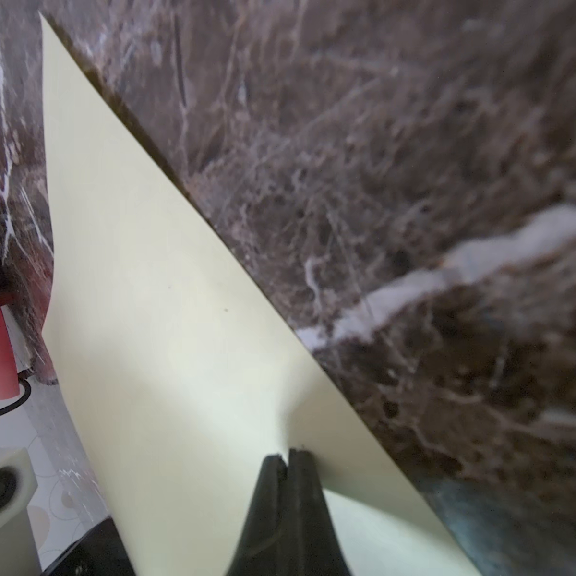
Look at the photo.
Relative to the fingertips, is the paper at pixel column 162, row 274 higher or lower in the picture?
higher
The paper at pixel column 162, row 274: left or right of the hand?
left
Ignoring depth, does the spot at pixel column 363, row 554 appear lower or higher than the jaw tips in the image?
lower
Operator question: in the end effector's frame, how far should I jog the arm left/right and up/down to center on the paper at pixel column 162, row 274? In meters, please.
0.043 to the left and 0.042 up
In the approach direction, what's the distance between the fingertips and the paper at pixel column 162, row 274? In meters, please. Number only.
0.037
